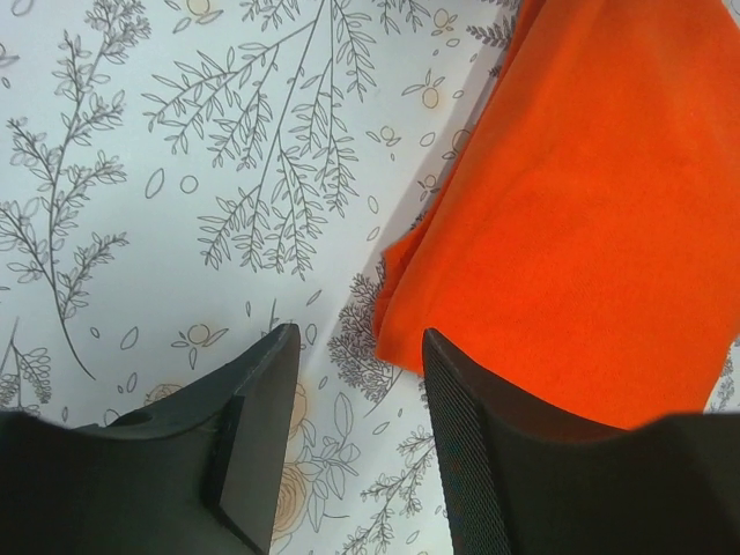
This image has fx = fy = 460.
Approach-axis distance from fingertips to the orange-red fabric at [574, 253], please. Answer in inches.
2.6

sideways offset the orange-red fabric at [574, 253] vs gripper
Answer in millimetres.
right by 102

